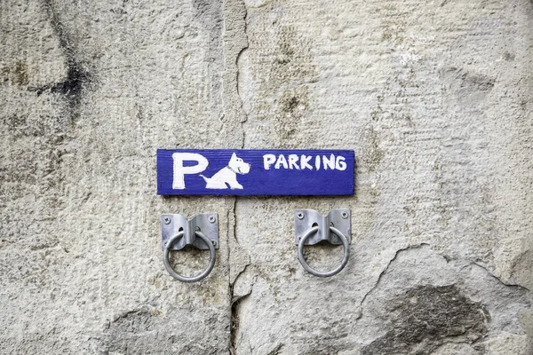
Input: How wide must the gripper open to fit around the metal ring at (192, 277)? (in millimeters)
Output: ~75 millimetres
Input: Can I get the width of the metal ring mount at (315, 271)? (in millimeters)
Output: ~75 millimetres
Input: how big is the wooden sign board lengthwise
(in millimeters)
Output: ~288 millimetres
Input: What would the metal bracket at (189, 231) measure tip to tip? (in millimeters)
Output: ~85 millimetres
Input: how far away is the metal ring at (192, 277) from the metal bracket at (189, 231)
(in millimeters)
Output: ~69 millimetres
